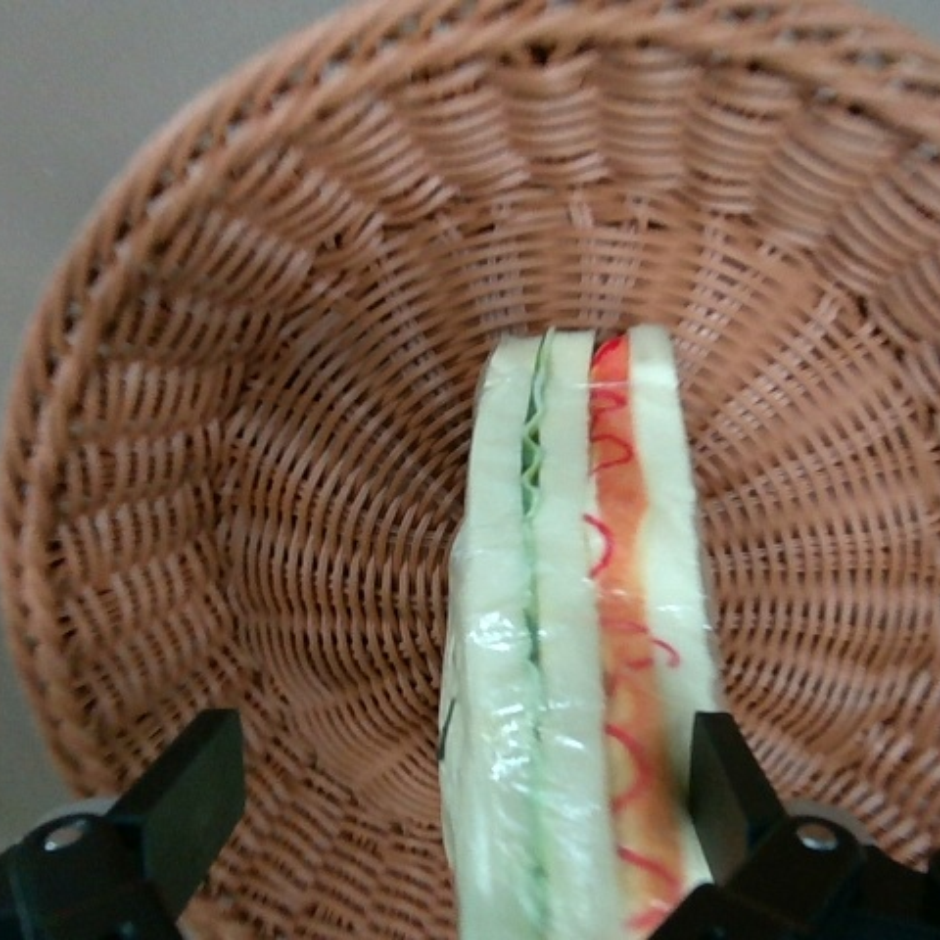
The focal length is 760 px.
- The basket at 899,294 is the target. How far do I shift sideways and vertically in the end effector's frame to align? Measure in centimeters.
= right: 10.7; up: 9.3
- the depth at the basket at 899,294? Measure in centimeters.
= 19.2
